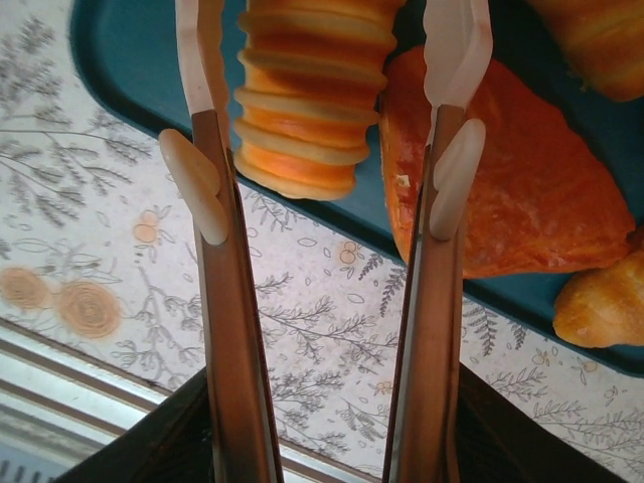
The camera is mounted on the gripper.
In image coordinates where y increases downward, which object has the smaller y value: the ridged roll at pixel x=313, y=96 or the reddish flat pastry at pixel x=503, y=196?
the ridged roll
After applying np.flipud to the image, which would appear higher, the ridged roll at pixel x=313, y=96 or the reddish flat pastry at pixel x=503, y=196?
the reddish flat pastry
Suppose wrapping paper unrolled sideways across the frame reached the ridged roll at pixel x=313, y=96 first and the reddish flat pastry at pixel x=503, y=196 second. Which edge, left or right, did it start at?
left
